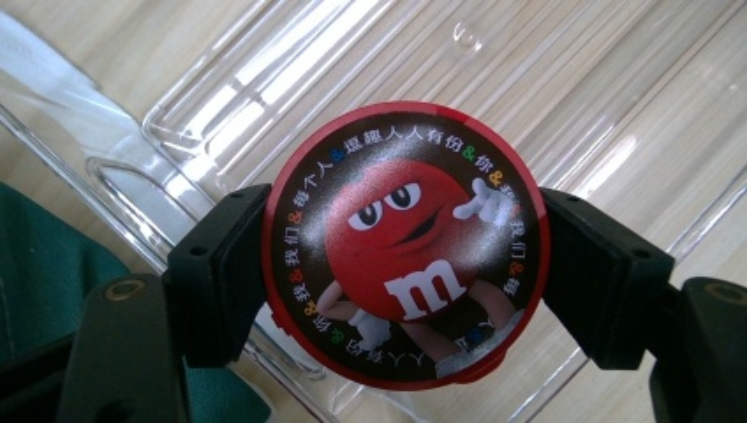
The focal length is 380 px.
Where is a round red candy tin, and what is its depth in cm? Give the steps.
Position in the image: (406, 233)
Edges: (406, 103), (406, 388)
Apparent size = 388 - 103 = 285 px
Actual size ≈ 5.6 cm
Distance from the camera = focal length * actual size / apparent size = 380 * 5.6 / 285 = 7.5 cm
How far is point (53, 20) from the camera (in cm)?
16.4
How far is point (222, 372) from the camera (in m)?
0.134
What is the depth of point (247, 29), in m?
0.166
